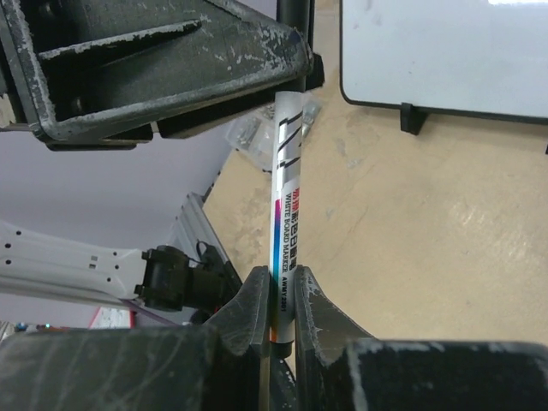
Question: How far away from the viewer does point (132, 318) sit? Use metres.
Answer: 0.867 metres

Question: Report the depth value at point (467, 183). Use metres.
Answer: 0.342 metres

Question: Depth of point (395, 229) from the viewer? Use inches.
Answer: 15.4 inches

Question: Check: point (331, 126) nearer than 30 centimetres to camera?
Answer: no

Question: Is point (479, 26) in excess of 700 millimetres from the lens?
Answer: no

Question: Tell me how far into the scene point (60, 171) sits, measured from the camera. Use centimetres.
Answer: 70.5 centimetres

